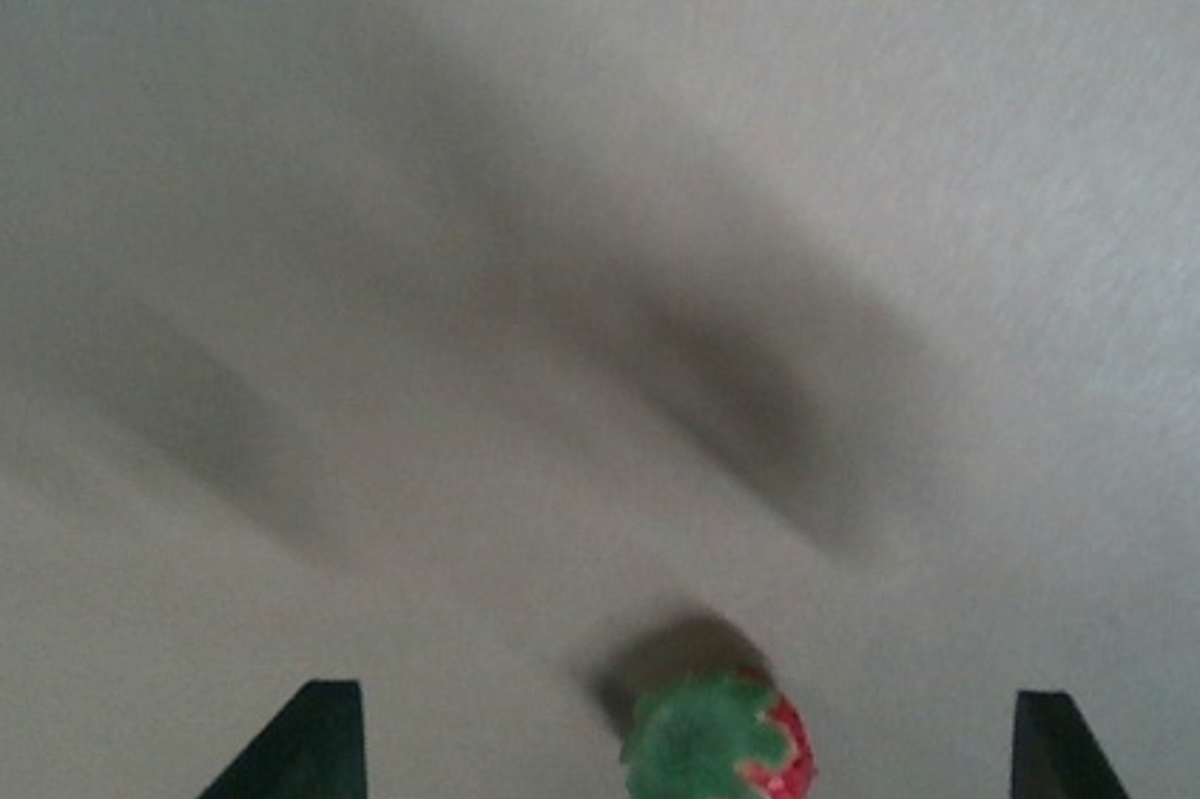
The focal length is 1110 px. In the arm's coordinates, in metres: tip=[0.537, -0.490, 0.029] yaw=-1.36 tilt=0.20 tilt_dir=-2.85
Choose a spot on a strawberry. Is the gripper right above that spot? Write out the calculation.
Strawberry: at (718, 769)
Going straight down, the gripper lands at: (697, 640)
Offset right in the picture ≈ 0.003 m
Offset up in the picture ≈ -0.015 m
Picture right, in the arm's axes = (cos(yaw), sin(yaw)) = (cos(-1.36), sin(-1.36)) = (0.209, -0.978)
Picture up, in the arm's axes = (-sin(yaw), cos(yaw)) = (0.978, 0.209)
Move = offset right × picture right + offset up × picture up = 0.003 × (0.209, -0.978) + (-0.015) × (0.978, 0.209) = (-0.014, -0.006) m
New position = tip + move = (0.537, -0.490) + (-0.014, -0.006) = (0.523, -0.496) m
Length of the move = √((-0.014)² + (-0.006)²) = 0.015 m
Lined up (within 0.02 m)? 0.015 < 0.02, so yes
